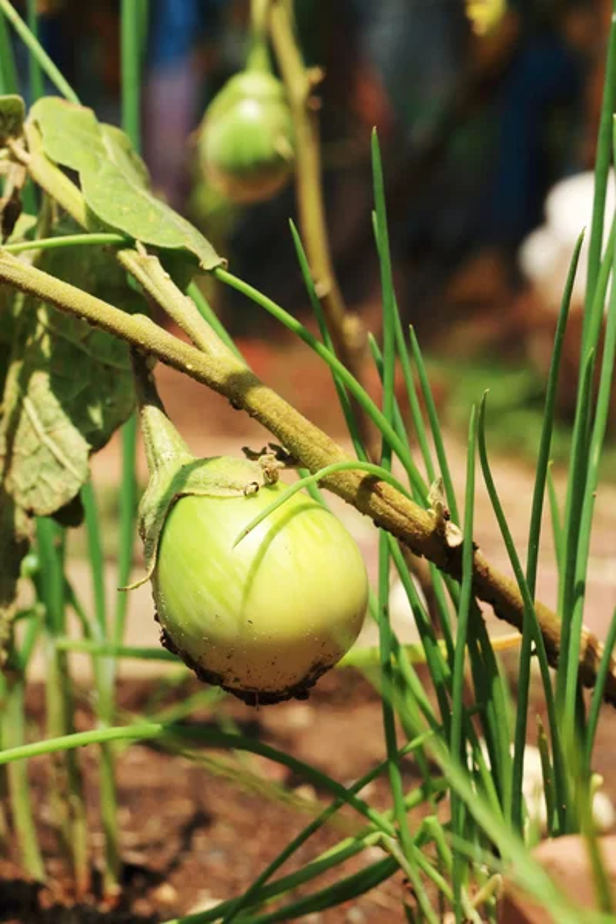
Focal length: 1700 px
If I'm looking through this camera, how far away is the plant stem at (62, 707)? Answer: approx. 641 mm
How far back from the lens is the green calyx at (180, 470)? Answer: approx. 413 mm
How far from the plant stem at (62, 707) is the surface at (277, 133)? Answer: approx. 344 mm
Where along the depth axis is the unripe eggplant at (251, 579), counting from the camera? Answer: approx. 392 mm
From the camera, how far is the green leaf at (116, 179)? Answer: approx. 464 mm
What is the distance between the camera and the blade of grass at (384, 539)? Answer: approx. 476 mm
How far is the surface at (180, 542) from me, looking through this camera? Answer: approx. 403 mm
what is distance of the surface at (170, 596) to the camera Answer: approx. 402 mm
